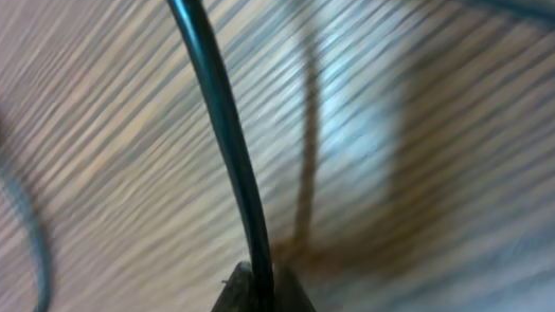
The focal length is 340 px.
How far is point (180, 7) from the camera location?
0.055 metres

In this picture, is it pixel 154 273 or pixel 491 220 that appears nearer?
pixel 491 220

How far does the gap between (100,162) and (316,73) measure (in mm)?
86

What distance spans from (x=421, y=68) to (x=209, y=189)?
2.80 inches

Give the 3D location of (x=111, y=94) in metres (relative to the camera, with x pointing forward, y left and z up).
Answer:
(0.119, 0.058, 0.021)

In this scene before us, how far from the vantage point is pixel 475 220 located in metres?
0.086

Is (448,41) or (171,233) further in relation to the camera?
(171,233)

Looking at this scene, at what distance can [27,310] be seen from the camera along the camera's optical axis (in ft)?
0.518

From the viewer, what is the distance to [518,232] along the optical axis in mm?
83

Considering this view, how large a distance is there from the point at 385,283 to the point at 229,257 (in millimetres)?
49

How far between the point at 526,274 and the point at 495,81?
0.047 meters

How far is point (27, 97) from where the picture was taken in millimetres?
134

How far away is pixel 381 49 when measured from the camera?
86mm

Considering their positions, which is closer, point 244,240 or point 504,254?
point 504,254

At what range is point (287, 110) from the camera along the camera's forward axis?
97 millimetres

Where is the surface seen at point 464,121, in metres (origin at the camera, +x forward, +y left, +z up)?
(0.083, -0.045, 0.008)

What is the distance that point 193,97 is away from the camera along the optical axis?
10.7 centimetres

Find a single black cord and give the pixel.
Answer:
(214, 105)
